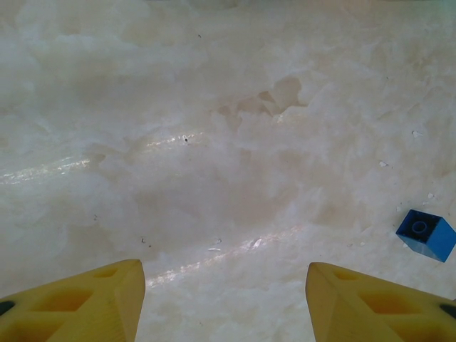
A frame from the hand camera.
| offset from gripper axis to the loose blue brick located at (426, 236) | Right 19.3 cm and down 9.9 cm. |
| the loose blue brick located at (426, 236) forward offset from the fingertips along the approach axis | 14.5 cm. |
